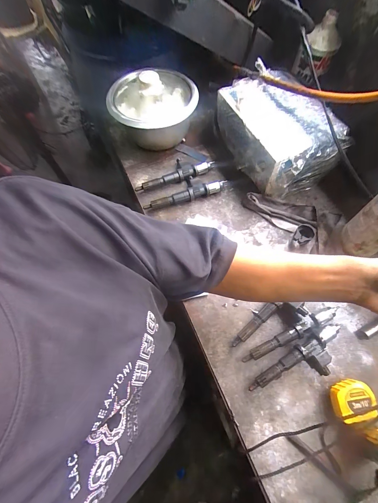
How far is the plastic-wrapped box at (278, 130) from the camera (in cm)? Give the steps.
Edges: (242, 78), (286, 196)
Real size ~ 30.8 cm
Size in pixels = sqrt((286 - 242)**2 + (196 - 78)**2) = 126 px
Focal length ~ 230 px
Distance from the camera = focal length * real size / size in pixels = 230 * 30.8 / 126 = 56.2 cm
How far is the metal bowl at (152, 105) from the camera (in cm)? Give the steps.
Edges: (105, 102), (198, 102)
Real size ~ 23.8 cm
Size in pixels = 198 - 105 = 93 px
Distance from the camera = focal length * real size / size in pixels = 230 * 23.8 / 93 = 58.9 cm
